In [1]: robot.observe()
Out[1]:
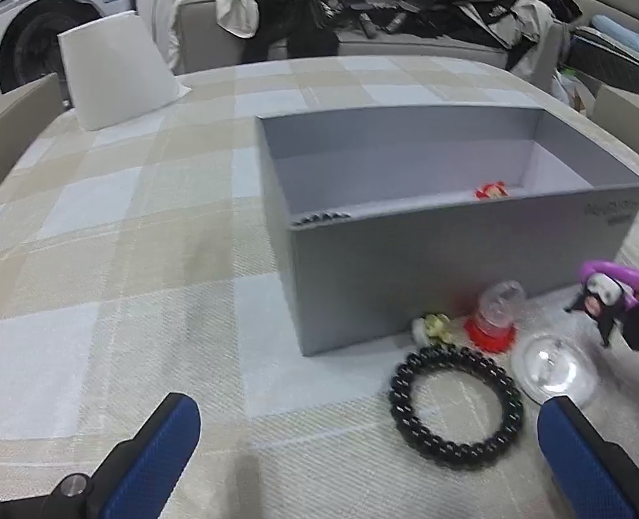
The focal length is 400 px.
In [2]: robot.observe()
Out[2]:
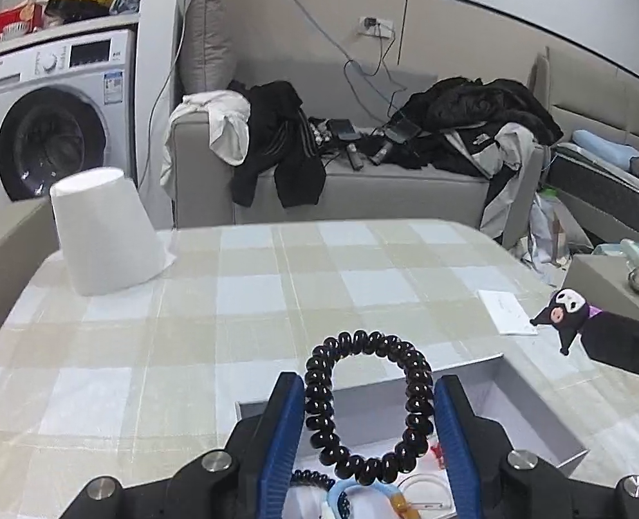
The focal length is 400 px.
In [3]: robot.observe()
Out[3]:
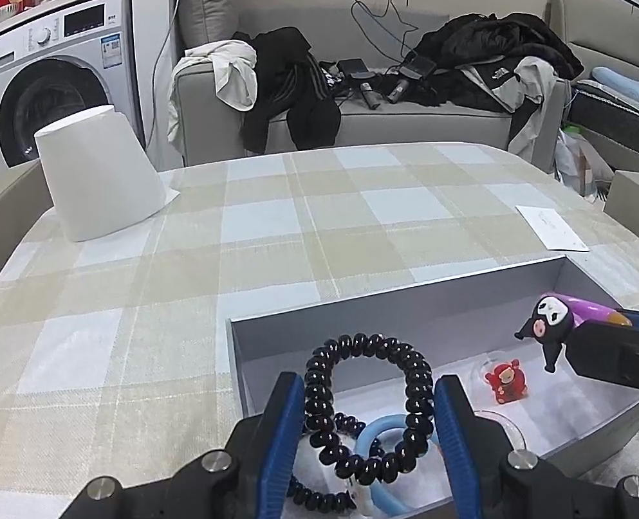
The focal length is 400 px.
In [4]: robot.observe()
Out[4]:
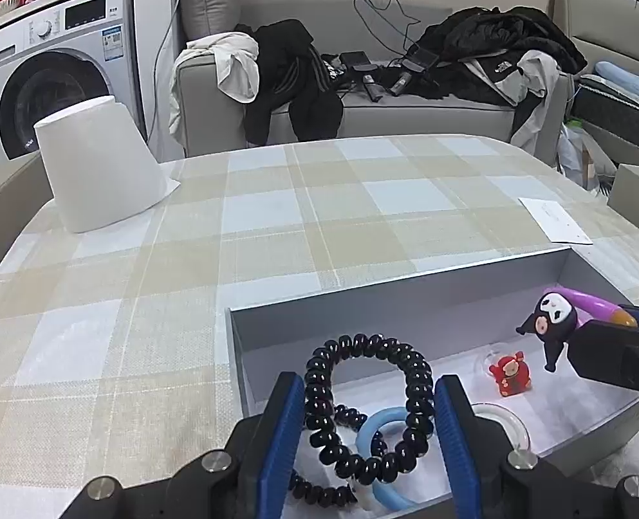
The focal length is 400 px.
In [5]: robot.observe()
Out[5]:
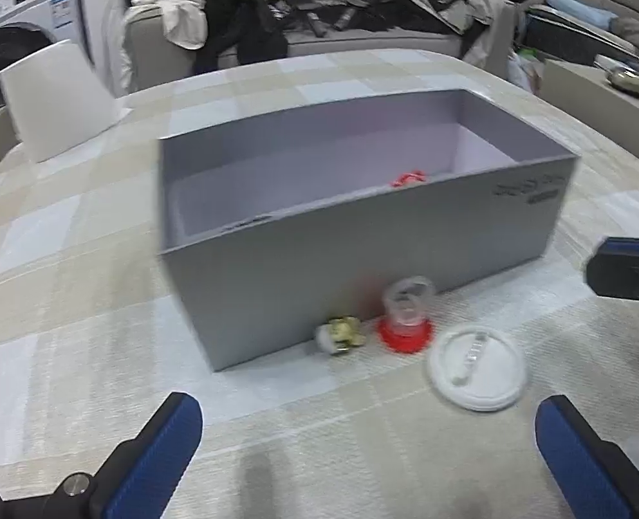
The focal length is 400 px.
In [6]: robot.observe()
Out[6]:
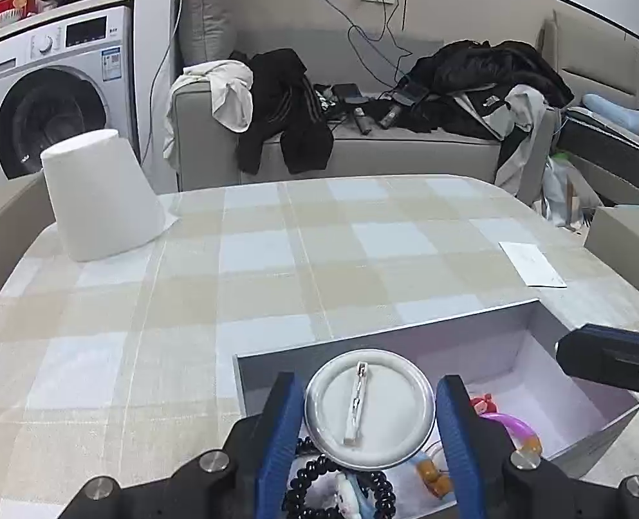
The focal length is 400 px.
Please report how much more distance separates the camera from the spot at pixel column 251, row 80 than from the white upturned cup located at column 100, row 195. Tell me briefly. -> About 76.1cm.
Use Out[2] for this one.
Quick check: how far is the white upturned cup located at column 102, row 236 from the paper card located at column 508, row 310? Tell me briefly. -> 46.0cm
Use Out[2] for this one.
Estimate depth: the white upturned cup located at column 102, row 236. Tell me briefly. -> Somewhere near 38.2cm.
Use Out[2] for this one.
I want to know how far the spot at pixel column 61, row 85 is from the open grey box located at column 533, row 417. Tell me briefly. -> Just about 146.8cm.
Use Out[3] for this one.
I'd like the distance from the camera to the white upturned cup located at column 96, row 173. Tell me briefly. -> Maybe 33.9cm.
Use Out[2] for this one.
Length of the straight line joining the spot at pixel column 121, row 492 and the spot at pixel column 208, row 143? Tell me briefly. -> Looks like 112.4cm.
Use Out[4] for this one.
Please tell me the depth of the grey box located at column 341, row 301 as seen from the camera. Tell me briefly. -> Close to 16.8cm.
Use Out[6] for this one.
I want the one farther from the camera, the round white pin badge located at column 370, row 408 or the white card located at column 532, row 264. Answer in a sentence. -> My answer is the white card.
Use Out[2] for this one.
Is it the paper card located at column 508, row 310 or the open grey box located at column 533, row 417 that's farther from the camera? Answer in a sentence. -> It's the paper card.
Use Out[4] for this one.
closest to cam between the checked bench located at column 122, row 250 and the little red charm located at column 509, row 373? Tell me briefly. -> The little red charm, by the look of it.
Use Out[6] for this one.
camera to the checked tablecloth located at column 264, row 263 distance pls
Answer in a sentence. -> The camera is 37.2cm from the checked tablecloth located at column 264, row 263.
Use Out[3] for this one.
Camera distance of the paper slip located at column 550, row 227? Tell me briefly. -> Depth: 34.9cm.
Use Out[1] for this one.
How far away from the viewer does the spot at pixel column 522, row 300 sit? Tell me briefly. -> Maybe 14.9cm.
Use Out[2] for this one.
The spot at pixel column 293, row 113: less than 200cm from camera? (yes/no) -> yes
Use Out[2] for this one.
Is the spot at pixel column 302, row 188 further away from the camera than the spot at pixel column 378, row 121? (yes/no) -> no
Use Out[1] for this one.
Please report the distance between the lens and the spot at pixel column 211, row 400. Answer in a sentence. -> It's about 14.3cm away.
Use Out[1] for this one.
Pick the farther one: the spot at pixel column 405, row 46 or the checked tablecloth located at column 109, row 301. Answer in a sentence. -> I think the spot at pixel column 405, row 46.
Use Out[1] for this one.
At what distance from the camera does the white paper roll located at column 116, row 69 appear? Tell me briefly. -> Roughly 34.4cm.
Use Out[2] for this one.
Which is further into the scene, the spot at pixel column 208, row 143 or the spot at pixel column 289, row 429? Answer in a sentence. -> It would be the spot at pixel column 208, row 143.
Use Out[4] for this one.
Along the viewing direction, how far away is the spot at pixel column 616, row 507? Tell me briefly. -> 5.0cm from the camera.
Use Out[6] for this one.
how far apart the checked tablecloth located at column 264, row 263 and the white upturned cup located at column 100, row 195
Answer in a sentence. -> It's about 18.7cm.
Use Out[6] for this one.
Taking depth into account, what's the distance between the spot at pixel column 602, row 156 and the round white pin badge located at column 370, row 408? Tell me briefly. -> Looks like 210.2cm.
